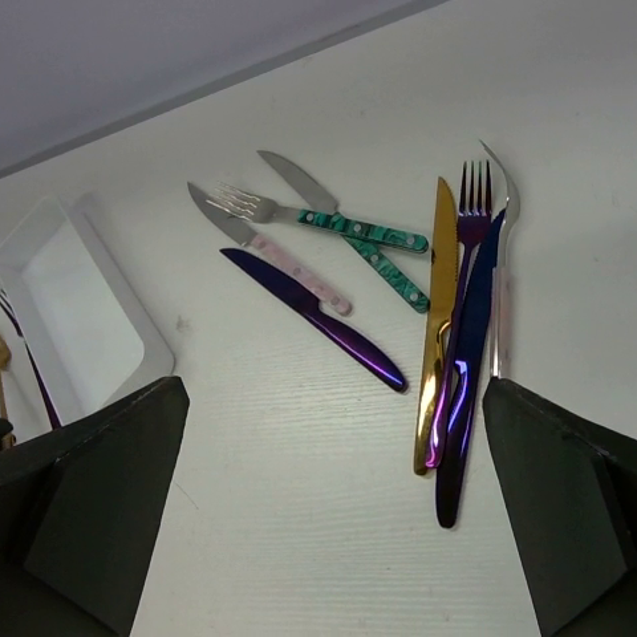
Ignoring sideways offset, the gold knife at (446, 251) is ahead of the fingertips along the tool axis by 7.7 in.
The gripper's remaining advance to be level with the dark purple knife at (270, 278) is 8.8 in.
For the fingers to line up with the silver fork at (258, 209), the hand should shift 2.6 in left.
